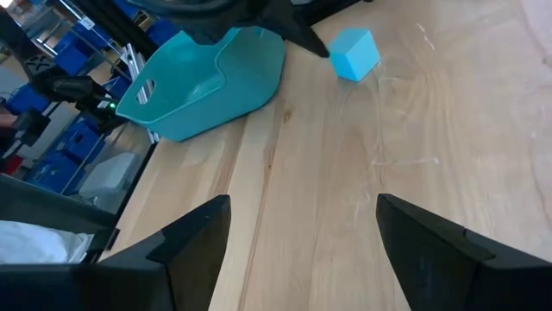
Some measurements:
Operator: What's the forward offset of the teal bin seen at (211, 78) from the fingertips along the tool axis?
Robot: approximately 344mm
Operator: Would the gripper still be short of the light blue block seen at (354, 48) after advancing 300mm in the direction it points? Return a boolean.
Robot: false
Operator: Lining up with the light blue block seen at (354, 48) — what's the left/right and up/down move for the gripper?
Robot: 50mm to the right / 58mm up
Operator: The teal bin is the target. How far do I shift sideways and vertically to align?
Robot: 110mm to the left / 17mm up
